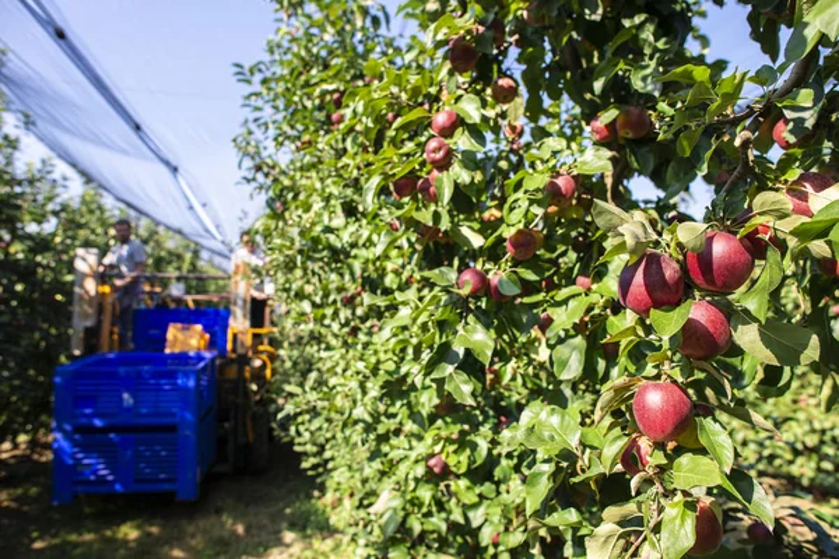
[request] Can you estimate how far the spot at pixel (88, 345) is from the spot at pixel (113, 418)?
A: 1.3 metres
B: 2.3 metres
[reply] A: 1.3 metres
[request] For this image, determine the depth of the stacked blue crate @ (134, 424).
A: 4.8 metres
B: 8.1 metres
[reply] A: 4.8 metres
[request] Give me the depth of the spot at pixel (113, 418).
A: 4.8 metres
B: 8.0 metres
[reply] A: 4.8 metres
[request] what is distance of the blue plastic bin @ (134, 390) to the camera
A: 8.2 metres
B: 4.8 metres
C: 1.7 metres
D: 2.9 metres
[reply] B: 4.8 metres
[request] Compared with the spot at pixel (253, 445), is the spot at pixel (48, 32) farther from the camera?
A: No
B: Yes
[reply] A: No
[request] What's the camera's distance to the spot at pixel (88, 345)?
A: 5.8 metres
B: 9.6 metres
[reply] A: 5.8 metres
